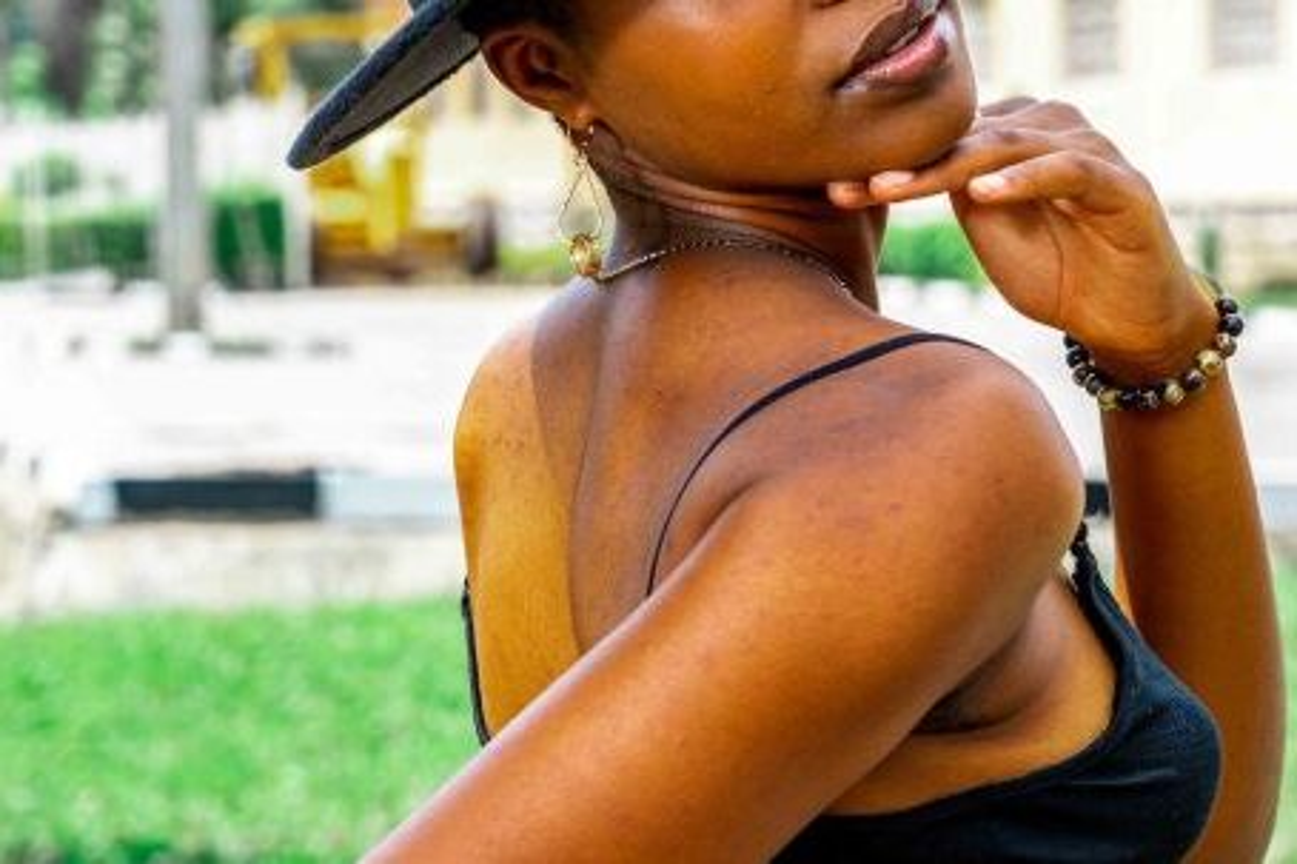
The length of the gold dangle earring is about 0.06 m.
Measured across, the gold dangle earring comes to 0.02 m.
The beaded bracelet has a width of 0.07 m.
